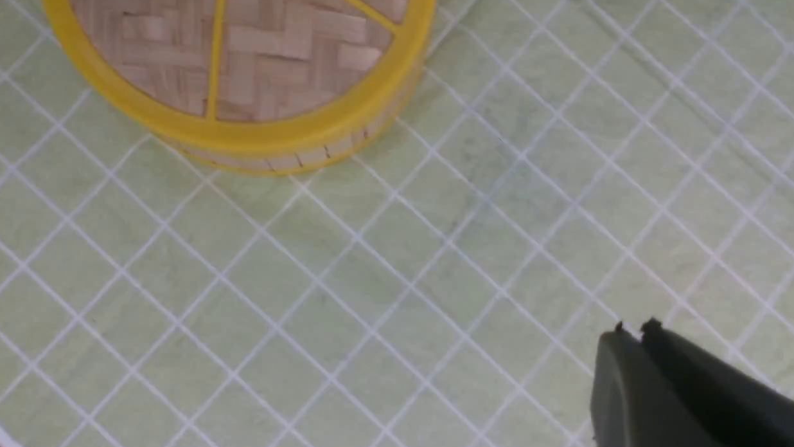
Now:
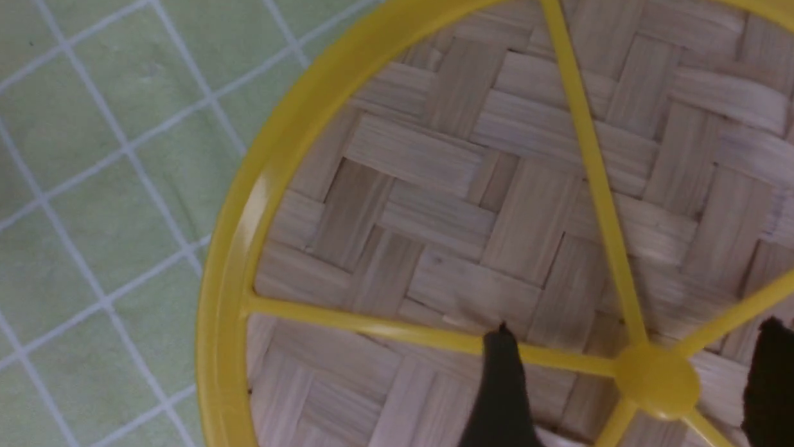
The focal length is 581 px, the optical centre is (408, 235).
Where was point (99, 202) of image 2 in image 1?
[1, 37]
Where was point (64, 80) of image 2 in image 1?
out of view
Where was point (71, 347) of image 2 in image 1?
[0, 121]
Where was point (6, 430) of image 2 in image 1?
out of view
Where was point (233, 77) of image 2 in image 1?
out of view
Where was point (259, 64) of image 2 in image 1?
out of view
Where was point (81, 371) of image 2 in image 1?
[9, 133]
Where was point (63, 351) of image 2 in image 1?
out of view
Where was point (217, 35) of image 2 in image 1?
out of view
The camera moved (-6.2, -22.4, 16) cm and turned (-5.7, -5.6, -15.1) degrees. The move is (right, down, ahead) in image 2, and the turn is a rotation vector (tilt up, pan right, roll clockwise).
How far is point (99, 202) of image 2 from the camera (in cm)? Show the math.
Match in image 1: (1, 37)
Lens distortion: small
Corrected for the turn = (1, 37) rotated by (5.7, 5.6, 15.1) degrees = (134, -109)
Disparity in y = -109 - 202 = -311 px
Pixels from centre = -109 - 235 = -344 px
Depth = (focal length · move down - pixels from centre · move ahead) / disparity = (581 · (-22.4) - (-344) · 16) / (-311) = (-13014.4 - (-5504)) / (-311) = -7510.4 / (-311) = 24.1 cm
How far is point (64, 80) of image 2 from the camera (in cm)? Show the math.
Match in image 1: out of view, so can't triangulate
Estimated depth ≈ 24.7 cm
